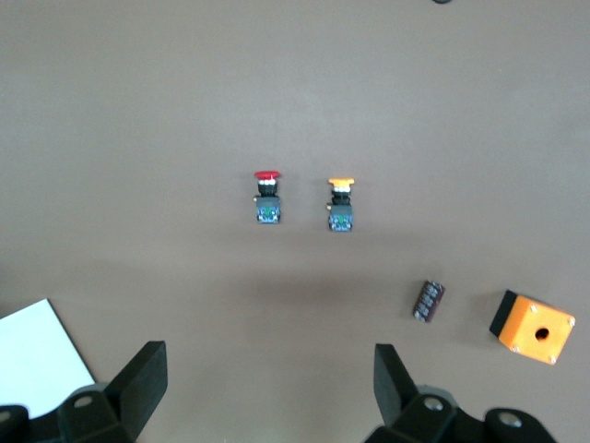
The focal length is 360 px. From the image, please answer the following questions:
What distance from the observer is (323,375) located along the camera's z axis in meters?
0.611

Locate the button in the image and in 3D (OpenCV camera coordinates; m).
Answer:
(267,196), at (-0.045, -0.041, 0.544)

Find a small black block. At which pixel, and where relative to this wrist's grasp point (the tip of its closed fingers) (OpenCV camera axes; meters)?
(427,302), offset (0.215, 0.065, 0.396)

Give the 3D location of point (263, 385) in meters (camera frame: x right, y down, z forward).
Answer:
(-0.059, 0.282, 0.618)

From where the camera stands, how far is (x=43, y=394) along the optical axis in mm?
521

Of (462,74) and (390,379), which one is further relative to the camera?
(462,74)

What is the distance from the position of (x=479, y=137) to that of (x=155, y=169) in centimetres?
50.7

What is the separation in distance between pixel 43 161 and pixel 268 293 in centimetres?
42.3

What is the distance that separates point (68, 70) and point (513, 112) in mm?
683

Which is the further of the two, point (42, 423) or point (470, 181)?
point (470, 181)

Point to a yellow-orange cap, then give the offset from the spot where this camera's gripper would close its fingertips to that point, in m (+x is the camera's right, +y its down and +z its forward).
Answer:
(340, 205), offset (0.076, -0.086, 0.375)

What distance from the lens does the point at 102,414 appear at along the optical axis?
10.1cm

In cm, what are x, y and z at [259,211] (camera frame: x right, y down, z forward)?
(-5.7, -1.7, 54.2)

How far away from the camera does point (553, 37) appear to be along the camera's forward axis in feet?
1.690

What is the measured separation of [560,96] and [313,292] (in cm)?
47.8

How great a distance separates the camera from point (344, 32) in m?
0.524

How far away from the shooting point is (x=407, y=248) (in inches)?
22.51

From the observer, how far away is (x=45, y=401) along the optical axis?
0.519m

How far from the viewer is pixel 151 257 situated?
589mm
